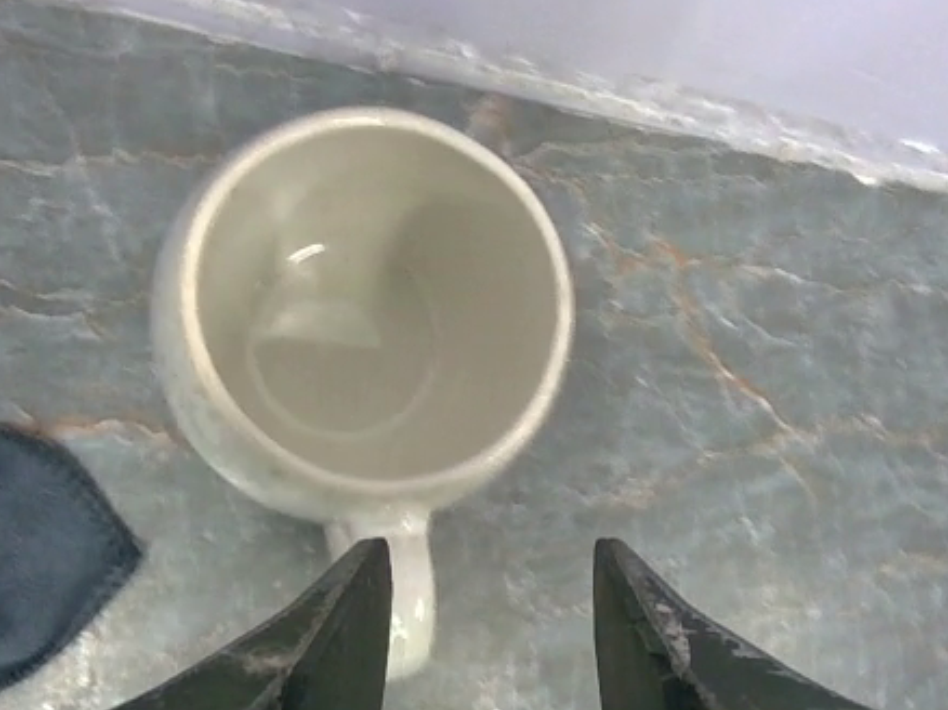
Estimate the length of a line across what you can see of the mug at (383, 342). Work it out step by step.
True size ≈ 7.9 cm
Edge pixels: (228, 160), (494, 473)
Size in the image = √((494 − 228)² + (473 − 160)²) = 411 px
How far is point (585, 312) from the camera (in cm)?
27.2
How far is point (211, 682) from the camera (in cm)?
8.7
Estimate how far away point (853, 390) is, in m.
0.302
